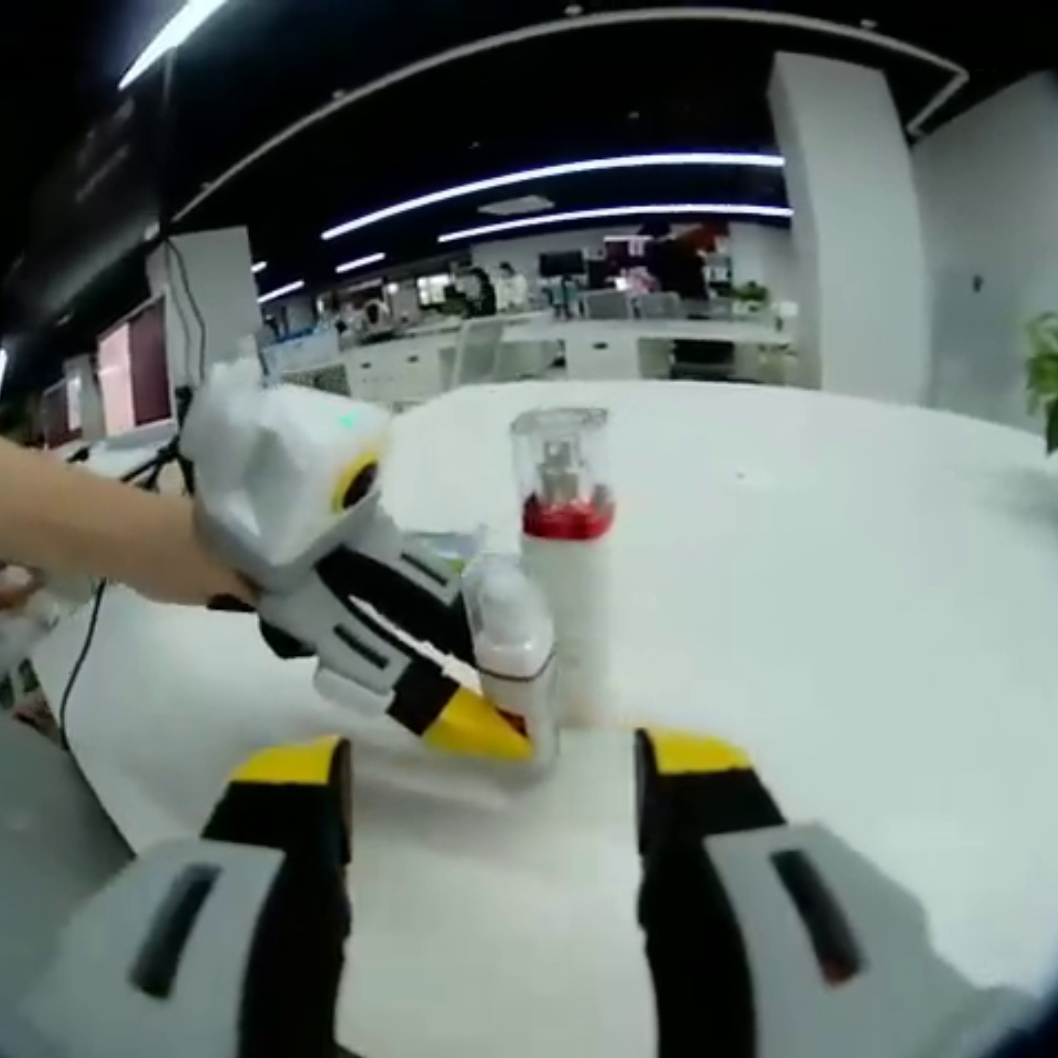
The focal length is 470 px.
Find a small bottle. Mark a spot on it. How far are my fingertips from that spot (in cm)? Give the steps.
Where the fingertips would meet: pixel (530, 719), depth ~ 12.8 cm
Small bottle: pixel (509, 619), depth ~ 16.6 cm
Ahead = object depth - fingertip depth = 16.6 - 12.8 = 3.8 cm
Right of the fingertips ~ -0.5 cm
Down from the fingertips ~ -2.3 cm
Total distance = sqrt(ahead**2 + right**2 + down**2) = sqrt(3.8**2 + (-0.5)**2 + (-2.3)**2) = 4.5 cm
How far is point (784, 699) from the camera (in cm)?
22.0
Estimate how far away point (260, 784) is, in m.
0.076
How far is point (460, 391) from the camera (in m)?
1.188
